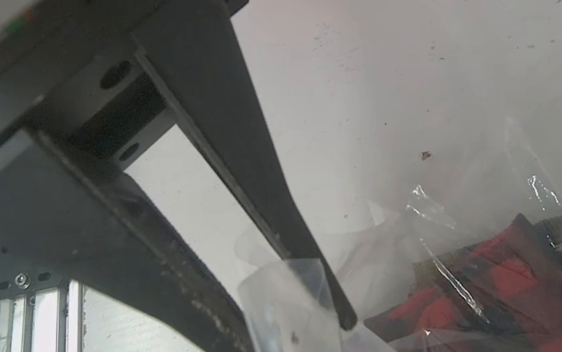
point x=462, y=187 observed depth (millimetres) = 431
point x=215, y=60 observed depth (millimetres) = 94
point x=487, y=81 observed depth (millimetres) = 471
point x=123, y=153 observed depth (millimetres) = 112
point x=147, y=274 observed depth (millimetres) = 98
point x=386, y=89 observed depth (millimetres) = 466
